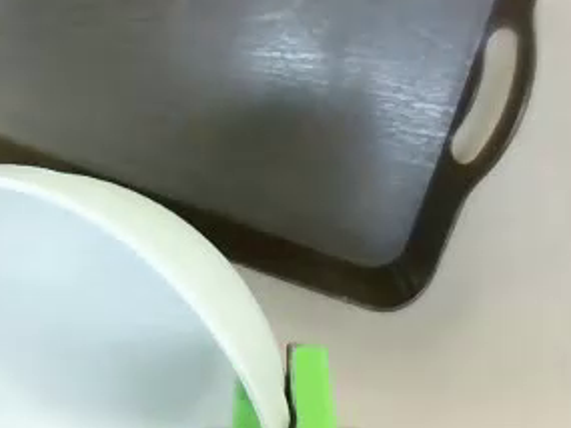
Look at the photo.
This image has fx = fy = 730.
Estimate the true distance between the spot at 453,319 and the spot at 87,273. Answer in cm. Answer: 32.2 cm
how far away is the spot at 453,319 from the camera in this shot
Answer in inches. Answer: 17.5 in
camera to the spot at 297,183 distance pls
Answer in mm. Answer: 446 mm
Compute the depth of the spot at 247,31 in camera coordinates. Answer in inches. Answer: 17.0 in
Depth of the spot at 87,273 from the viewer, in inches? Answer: 6.5 in
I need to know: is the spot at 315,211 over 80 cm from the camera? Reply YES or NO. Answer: NO
